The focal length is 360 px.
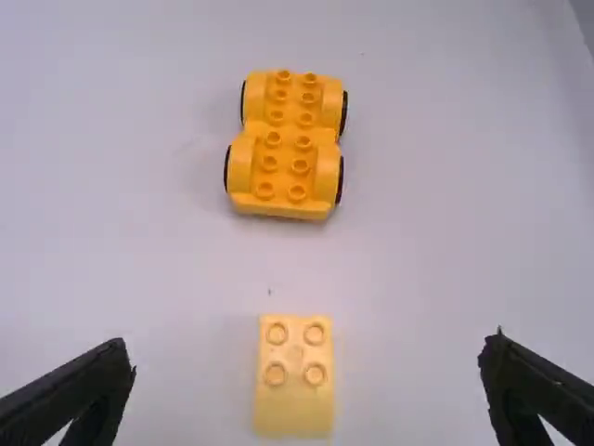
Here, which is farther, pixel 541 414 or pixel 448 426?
pixel 448 426

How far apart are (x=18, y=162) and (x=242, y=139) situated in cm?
13.5

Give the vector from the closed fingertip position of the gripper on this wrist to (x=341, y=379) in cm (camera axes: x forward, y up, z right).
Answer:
(6.9, -3.5, 1.6)

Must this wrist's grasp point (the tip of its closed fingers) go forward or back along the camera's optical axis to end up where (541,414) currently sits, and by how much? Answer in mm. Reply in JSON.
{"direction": "back", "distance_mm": 23}

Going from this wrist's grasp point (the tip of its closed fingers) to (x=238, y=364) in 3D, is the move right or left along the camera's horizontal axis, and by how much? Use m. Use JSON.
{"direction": "left", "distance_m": 0.031}

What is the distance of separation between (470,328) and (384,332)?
0.043 metres

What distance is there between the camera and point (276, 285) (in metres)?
0.181

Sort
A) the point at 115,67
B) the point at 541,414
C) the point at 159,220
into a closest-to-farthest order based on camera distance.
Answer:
1. the point at 541,414
2. the point at 159,220
3. the point at 115,67

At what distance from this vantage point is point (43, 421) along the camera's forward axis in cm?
6.4

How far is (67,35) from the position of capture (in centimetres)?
25.3

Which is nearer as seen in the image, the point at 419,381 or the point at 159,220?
the point at 419,381

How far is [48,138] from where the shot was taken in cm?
21.3

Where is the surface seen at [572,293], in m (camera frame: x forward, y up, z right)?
(0.189, -0.035, 0.141)

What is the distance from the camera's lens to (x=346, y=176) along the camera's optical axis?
0.699ft

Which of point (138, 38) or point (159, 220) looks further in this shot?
point (138, 38)

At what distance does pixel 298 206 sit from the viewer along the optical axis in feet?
0.588

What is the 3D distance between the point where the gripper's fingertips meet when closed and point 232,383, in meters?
0.081

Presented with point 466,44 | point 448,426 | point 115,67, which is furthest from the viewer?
point 466,44

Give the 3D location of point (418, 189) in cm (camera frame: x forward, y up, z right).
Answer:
(21.2, 2.2, 6.6)

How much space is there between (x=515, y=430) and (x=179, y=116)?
0.734ft

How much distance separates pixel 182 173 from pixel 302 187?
0.075 metres

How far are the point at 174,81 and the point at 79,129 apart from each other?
2.61 inches

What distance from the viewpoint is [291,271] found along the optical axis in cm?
18.5

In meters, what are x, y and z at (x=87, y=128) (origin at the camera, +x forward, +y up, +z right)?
(0.218, 0.059, -0.132)

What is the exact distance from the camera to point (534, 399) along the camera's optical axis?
0.074 metres

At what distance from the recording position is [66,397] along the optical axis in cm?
7.0

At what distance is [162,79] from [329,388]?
0.706 feet
